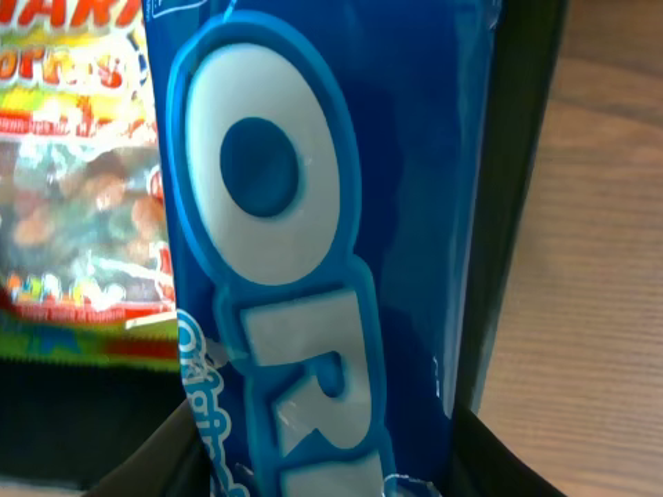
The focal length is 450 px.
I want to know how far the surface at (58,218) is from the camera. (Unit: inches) 6.5 inches
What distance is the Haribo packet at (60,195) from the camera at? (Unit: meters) 0.163 meters
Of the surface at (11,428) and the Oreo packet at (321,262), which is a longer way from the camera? the surface at (11,428)
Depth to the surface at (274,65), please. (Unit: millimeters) 54 millimeters
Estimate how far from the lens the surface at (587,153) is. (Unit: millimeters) 168 millimeters
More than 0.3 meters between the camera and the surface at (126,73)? no
